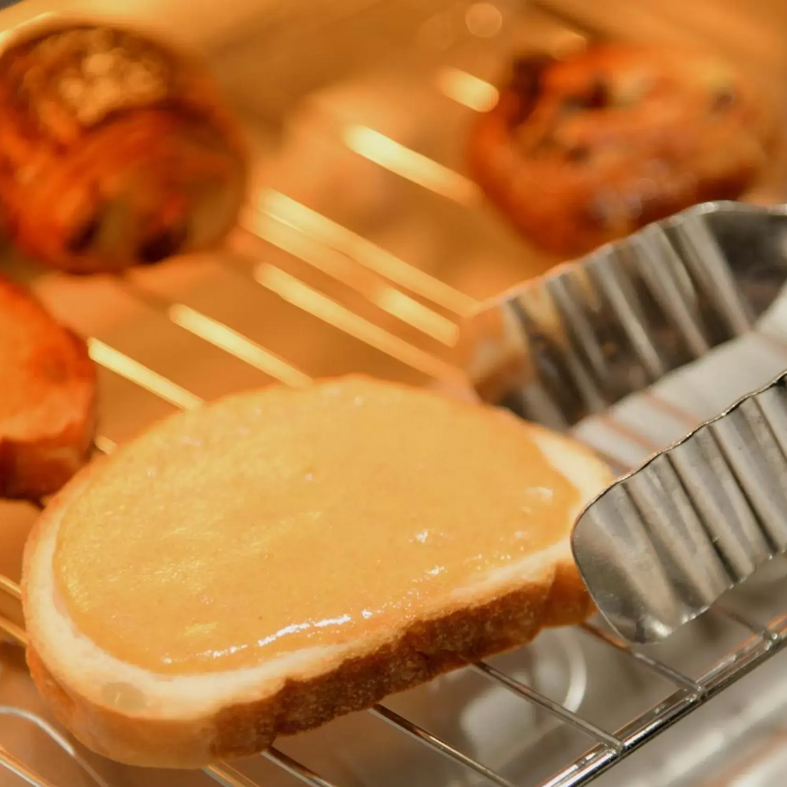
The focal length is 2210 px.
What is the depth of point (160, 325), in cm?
58.1
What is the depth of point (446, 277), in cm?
59.5
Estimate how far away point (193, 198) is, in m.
0.56
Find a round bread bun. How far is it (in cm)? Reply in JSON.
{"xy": [615, 141], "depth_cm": 57.3}
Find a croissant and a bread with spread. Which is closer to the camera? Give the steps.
Croissant: pixel (101, 148), depth ≈ 54.6 cm
Bread with spread: pixel (295, 563), depth ≈ 45.1 cm
Comparison: 45.1 < 54.6
Answer: bread with spread
